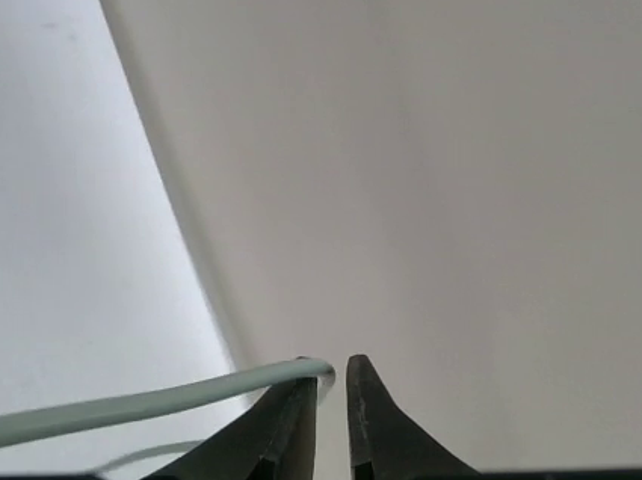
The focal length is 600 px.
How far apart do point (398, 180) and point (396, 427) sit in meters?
0.433

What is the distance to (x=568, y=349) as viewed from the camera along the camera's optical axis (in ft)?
1.543

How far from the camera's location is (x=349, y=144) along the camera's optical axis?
1.753ft

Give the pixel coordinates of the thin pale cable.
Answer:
[94,412]

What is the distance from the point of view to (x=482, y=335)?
0.508m

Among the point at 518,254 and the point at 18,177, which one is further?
the point at 18,177

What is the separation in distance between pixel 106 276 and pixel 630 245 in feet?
1.470

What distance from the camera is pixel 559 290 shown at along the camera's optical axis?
18.23 inches

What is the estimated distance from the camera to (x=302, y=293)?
23.76 inches

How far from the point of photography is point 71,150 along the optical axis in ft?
1.864

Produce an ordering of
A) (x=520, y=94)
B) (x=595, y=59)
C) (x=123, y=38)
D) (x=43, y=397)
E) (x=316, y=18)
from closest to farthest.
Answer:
(x=595, y=59)
(x=520, y=94)
(x=43, y=397)
(x=316, y=18)
(x=123, y=38)

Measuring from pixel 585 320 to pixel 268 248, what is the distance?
0.310m

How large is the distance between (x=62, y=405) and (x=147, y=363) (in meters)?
0.098

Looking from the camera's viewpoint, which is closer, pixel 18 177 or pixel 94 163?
pixel 18 177

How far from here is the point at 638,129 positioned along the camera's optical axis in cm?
40.8

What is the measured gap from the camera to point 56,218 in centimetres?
53.8

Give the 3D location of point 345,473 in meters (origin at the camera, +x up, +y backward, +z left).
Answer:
(-0.257, -0.638, -0.027)

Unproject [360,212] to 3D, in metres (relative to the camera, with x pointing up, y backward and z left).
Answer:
(0.024, -0.545, -0.036)
